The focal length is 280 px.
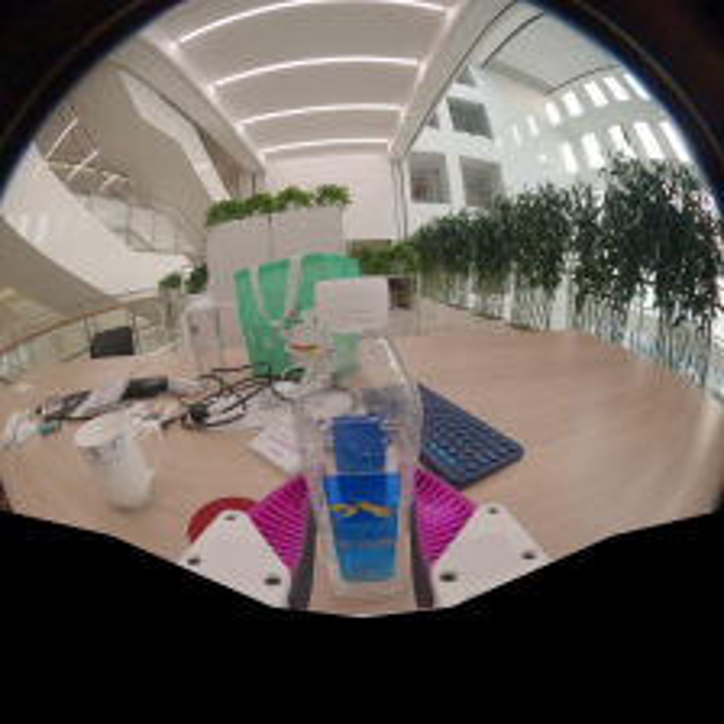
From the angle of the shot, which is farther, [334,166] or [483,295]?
[334,166]

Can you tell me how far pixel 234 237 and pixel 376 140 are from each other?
5.302 m

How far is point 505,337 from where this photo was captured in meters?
0.922

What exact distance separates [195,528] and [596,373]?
33.02 inches

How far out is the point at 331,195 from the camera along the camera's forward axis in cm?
278.6

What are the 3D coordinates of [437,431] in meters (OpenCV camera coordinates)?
(0.100, 0.096, 0.366)

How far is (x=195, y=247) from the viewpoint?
5.114 metres

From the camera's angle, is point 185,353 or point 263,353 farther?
point 185,353

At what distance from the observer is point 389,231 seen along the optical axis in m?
6.064

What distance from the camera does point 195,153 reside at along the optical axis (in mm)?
4128

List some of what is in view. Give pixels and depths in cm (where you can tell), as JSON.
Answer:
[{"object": "dark keyboard", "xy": [463, 434], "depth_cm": 35.3}, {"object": "water bottle", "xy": [360, 454]}, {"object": "wooden table", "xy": [551, 405], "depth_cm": 41.6}]

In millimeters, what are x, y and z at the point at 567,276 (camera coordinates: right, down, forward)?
(1903, -786, 2035)

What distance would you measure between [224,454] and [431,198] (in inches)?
254.60

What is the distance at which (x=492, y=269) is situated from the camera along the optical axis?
3078mm

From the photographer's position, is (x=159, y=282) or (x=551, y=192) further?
(x=159, y=282)

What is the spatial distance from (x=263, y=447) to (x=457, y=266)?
13.920ft

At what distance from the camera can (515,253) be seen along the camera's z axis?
2.577 meters

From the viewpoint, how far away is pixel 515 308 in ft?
9.482
